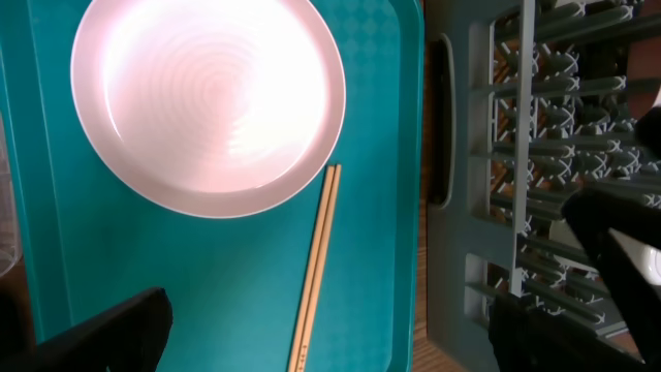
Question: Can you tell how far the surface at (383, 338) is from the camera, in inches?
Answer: roughly 13.3 in

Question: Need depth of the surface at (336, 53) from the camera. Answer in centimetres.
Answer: roughly 26.0 cm

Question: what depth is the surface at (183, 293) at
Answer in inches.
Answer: roughly 10.6 in

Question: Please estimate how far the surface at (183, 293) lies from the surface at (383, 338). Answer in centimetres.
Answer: roughly 19.8 cm

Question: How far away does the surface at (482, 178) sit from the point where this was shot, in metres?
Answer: roughly 0.274 m

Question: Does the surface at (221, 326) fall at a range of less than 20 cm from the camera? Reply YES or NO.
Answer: NO

